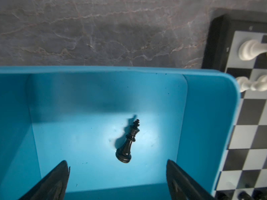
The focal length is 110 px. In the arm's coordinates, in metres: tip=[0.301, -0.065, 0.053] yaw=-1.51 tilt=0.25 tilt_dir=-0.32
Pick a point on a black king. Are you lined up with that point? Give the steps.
Black king: at (129, 140)
Spot straight below the gripper: (113, 135)
Error right in the picture ≈ 0.018 m
Error up in the picture ≈ 0.000 m
Picture right, in the arm's axes = (cos(yaw), sin(yaw)) = (cos(-1.51), sin(-1.51)) = (0.061, -0.998)
Picture up, in the arm's axes = (-sin(yaw), cos(yaw)) = (0.998, 0.061)
Move = error right · picture right + error up · picture up = 0.018 · (0.061, -0.998) + 0.000 · (0.998, 0.061) = (0.001, -0.018) m
Target = tip + move = (0.301, -0.065) + (0.001, -0.018) = (0.302, -0.083) m
Distance to move = √(0.001² + (-0.018)²) = 0.018 m
Lined up (within 0.02 m)? 0.018 < 0.02, so yes
